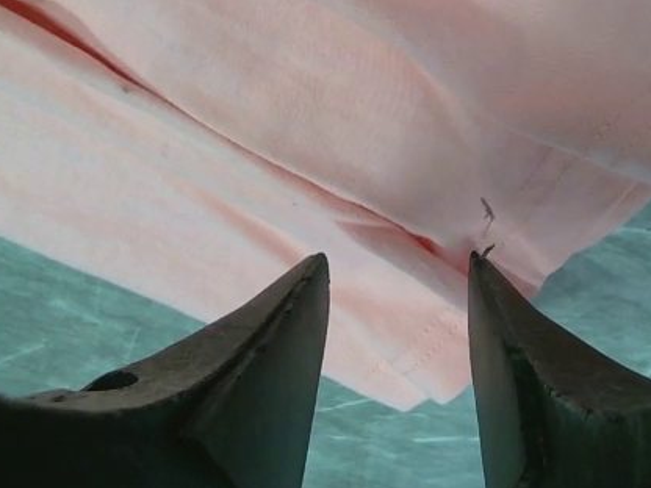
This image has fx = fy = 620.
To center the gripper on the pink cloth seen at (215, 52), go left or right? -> Pretty sure it's left.
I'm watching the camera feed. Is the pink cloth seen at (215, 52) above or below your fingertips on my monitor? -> The pink cloth seen at (215, 52) appears above the fingertips in the camera image.
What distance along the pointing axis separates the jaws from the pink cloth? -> Around 4.2 centimetres forward.
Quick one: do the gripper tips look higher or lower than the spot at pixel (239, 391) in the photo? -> In the photo, the gripper tips appear higher than the spot at pixel (239, 391).
